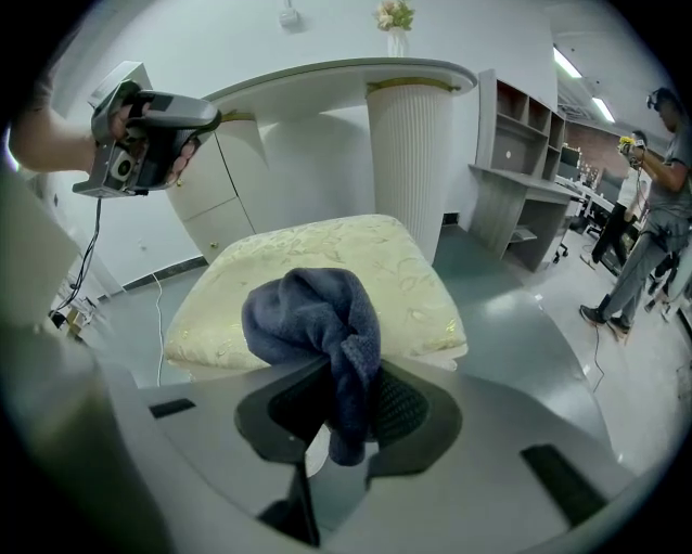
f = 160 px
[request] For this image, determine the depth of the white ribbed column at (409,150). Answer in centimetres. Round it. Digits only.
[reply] 39
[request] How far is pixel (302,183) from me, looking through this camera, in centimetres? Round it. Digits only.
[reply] 84
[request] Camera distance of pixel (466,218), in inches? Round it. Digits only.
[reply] 40
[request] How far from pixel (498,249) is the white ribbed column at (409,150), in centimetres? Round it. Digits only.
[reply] 89
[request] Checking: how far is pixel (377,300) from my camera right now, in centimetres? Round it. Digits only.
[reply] 14
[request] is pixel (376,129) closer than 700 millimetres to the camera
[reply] Yes
